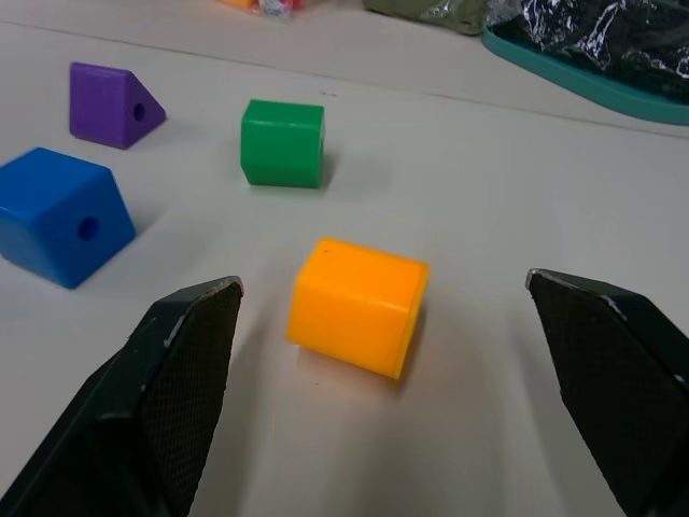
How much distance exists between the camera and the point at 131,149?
0.640ft

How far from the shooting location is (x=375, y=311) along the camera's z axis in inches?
3.96

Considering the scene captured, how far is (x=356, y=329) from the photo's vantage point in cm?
10.3

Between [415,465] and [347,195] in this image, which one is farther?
[347,195]

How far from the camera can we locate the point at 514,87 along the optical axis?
11.52 inches

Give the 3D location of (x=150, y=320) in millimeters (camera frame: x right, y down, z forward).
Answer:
(-32, 11, 71)

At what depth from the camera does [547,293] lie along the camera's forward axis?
0.096 m

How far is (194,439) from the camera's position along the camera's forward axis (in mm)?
73

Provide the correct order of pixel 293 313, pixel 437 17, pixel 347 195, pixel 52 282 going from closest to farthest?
pixel 293 313, pixel 52 282, pixel 347 195, pixel 437 17

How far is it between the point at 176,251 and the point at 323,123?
0.242 ft

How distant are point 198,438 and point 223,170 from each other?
0.135 m

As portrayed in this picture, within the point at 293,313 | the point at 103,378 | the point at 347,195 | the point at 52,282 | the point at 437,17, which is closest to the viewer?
the point at 103,378

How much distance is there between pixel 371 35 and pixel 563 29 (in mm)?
149

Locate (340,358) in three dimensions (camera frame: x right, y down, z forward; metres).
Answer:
(-0.001, 0.026, 0.108)

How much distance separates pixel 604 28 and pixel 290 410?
0.328m

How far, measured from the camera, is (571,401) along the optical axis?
85 mm

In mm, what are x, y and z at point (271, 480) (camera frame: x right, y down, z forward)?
(-16, 51, 94)

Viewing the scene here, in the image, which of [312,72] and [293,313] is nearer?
[293,313]

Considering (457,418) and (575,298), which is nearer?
(575,298)

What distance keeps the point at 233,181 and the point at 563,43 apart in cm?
25.7

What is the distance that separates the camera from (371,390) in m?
0.113

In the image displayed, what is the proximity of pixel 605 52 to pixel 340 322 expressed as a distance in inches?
11.39

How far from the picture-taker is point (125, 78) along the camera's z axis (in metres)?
0.178
